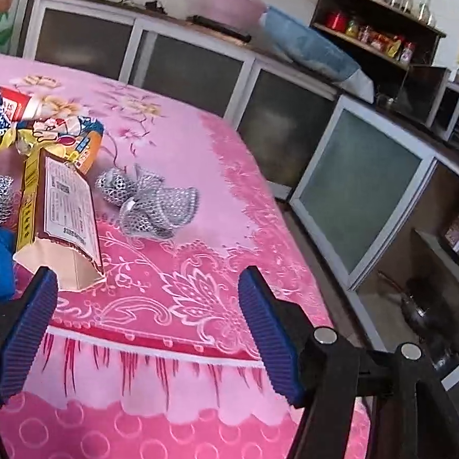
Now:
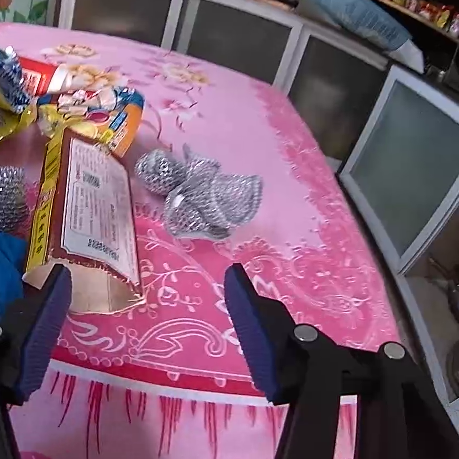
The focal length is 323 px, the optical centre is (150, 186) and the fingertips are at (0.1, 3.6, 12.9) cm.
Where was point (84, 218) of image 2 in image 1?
[59, 213]
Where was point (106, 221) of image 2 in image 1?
[75, 217]
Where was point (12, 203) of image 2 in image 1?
[2, 203]
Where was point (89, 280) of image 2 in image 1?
[62, 266]
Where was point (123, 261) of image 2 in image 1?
[89, 247]
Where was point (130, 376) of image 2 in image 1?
[96, 335]
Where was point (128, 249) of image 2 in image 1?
[93, 241]
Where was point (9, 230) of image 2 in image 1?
out of view
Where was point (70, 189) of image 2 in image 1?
[47, 193]
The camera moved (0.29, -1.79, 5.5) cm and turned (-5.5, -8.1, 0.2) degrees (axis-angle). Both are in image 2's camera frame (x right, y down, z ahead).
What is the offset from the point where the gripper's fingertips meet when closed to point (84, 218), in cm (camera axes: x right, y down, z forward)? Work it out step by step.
In image 1: (59, 213)
Lens distortion: small
With the camera's turn undone = (59, 213) rotated by (5.5, 8.1, -0.2) degrees = (107, 182)
Shift in y = 182 - 218 = -36 px
Pixels from centre = 182 - 186 = -4 px
Depth = (focal length · move down - pixels from centre · move ahead) / shift = (323 · (-1.79) - (-4) · 5.5) / (-36) = (-578.17 - (-22)) / (-36) = -556.17 / (-36) = 15.4 cm
Right of the camera = (x - centre x) · depth / focal length = (84 - 150) · 15.4 / 323 = -3.1 cm
Down from the camera = (y - centre y) · depth / focal length = (218 - 186) · 15.4 / 323 = 1.5 cm
From the fingertips = (right, down, depth) - fingertips = (-3.1, 1.5, 15.4) - (0.1, 3.6, 12.9) = (-3.2, -2.1, 2.5) cm
If I closed now, would that point be between the fingertips? no
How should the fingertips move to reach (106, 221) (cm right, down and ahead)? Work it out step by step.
In image 1: (75, 217)
Lens distortion: small
With the camera's turn undone = (75, 217) rotated by (5.5, 8.1, -0.2) degrees = (122, 186)
Shift in y = 186 - 221 = -35 px
Pixels from centre = 186 - 186 = 0 px
Depth = (focal length · move down - pixels from centre · move ahead) / shift = (323 · (-1.79) - 0 · 5.5) / (-35) = (-578.17 - 0) / (-35) = -578.17 / (-35) = 16.5 cm
Right of the camera = (x - centre x) · depth / focal length = (106 - 150) · 16.5 / 323 = -2.2 cm
Down from the camera = (y - centre y) · depth / focal length = (221 - 186) · 16.5 / 323 = 1.8 cm
From the fingertips = (right, down, depth) - fingertips = (-2.2, 1.8, 16.5) - (0.1, 3.6, 12.9) = (-2.3, -1.8, 3.6) cm
If I closed now, would that point be between the fingertips? no
